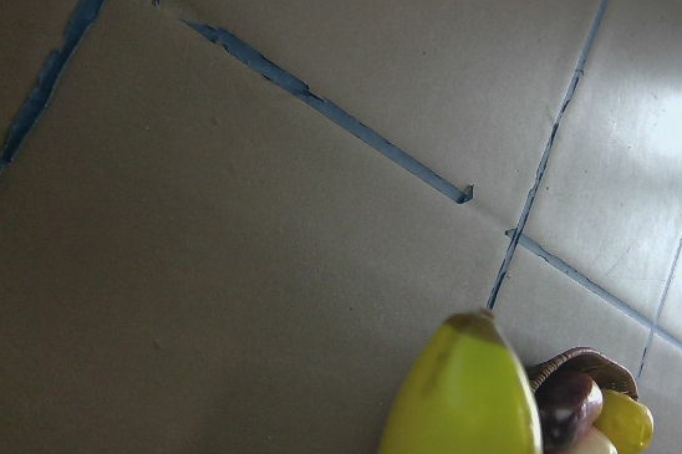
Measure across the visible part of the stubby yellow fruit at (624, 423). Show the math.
Real size ≈ 5.7 cm
Edge pixels: (618, 449), (631, 398)
Size in pixels = √((631 - 618)² + (449 - 398)²) = 53 px
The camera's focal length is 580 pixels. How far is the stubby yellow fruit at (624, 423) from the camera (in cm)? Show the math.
Distance = focal length × real size / size in pixels = 580 × 5.7 / 53 = 62.4 cm
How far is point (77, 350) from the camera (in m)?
0.28
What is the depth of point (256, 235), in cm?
34.6
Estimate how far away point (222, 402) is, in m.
0.35
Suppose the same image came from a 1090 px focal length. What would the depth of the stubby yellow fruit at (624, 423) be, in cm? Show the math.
Distance = focal length × real size / size in pixels = 1090 × 5.7 / 53 = 117.2 cm
